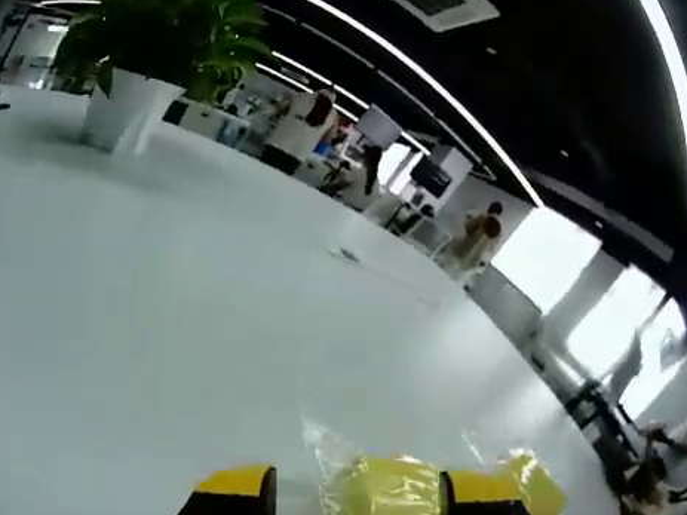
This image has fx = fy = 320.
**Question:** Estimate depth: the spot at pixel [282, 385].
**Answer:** 8 in

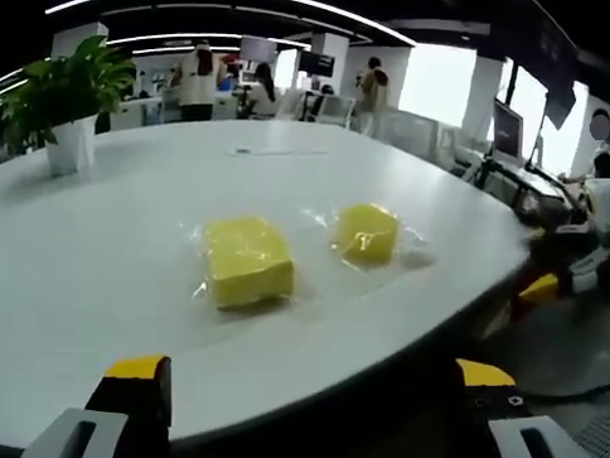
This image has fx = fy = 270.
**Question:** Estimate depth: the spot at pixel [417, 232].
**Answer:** 16 in

